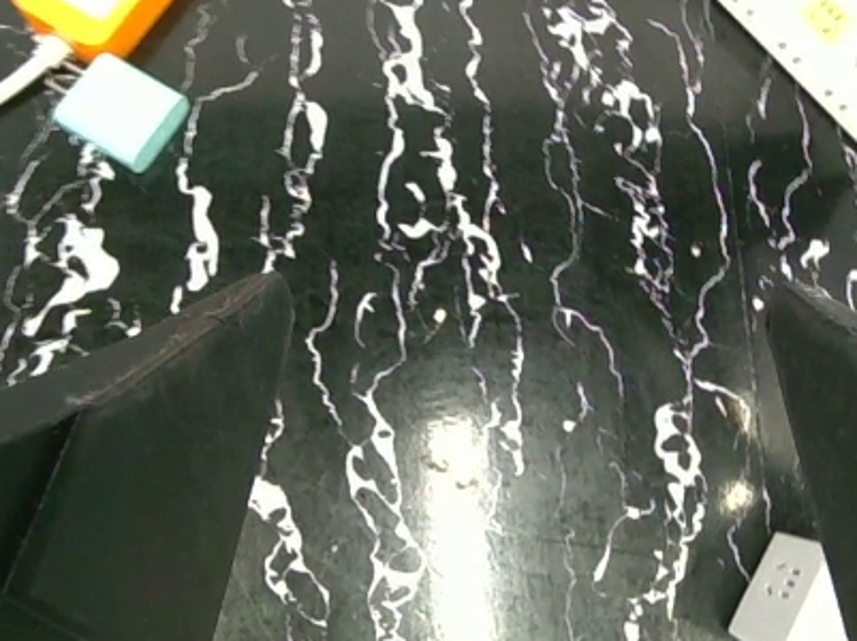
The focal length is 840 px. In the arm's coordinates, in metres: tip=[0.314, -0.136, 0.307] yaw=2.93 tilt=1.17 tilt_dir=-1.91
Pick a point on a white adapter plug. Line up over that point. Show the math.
White adapter plug: at (787, 618)
Going straight down, the gripper lands at: (370, 394)
Error right in the image: about 0.203 m
Error up in the image: about -0.105 m
Image right, in the arm's axes = (cos(yaw), sin(yaw)) = (cos(2.93), sin(2.93)) = (-0.978, 0.210)
Image up, in the arm's axes = (-sin(yaw), cos(yaw)) = (-0.210, -0.978)
Move = error right * image right + error up * image up = 0.203 * (-0.978, 0.210) + (-0.105) * (-0.210, -0.978) = (-0.176, 0.145) m
Goal = tip + move = (0.314, -0.136) + (-0.176, 0.145) = (0.138, 0.009) m
Length of the move = sqrt((-0.176)^2 + 0.145^2) = 0.228 m
Lined up before the move (within 0.02 m)? 0.228 >= 0.02, so no
